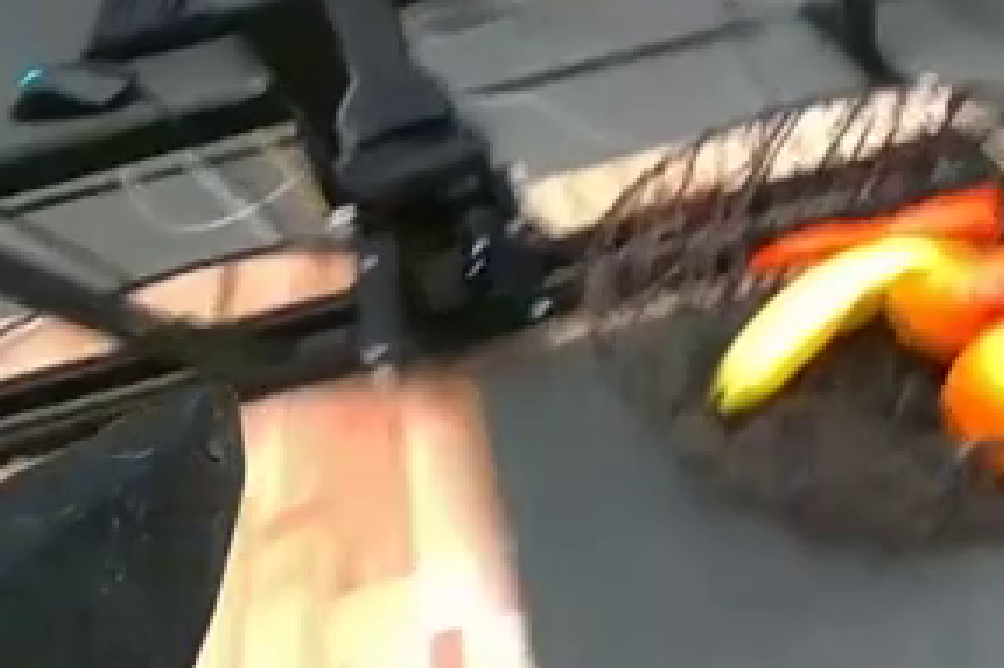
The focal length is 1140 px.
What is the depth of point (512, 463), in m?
0.63
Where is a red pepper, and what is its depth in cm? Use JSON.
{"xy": [960, 215], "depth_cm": 65.0}
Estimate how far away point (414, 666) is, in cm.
52.8
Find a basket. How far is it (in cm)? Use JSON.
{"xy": [837, 459], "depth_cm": 49.0}
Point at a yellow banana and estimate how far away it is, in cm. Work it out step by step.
Position in the image: (830, 302)
Endpoints: (710, 395), (907, 238)
Apparent size = sqrt((907 - 710)**2 + (395 - 238)**2) = 252 px
Actual size ~ 14.2 cm
Depth = focal length * actual size / apparent size = 1140 * 14.2 / 252 = 64.2 cm
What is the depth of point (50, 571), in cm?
7.3
